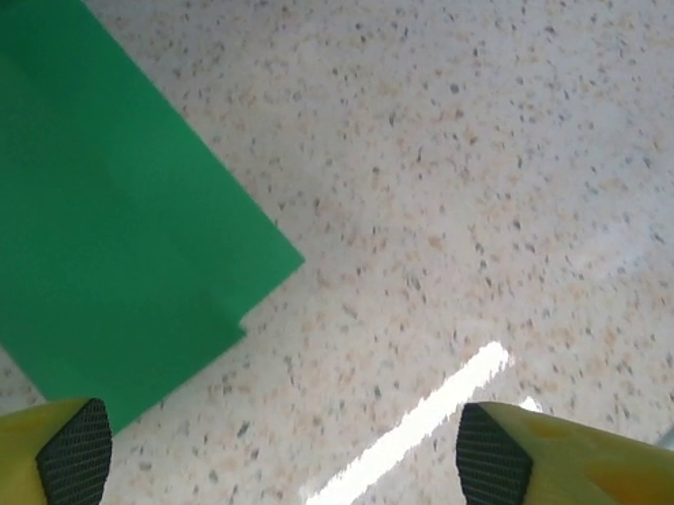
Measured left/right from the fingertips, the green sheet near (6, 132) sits 6.3 centimetres to the left.
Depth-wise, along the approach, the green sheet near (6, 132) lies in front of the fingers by 4.7 centimetres.
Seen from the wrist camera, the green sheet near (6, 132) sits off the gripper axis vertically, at 3.9 centimetres up.
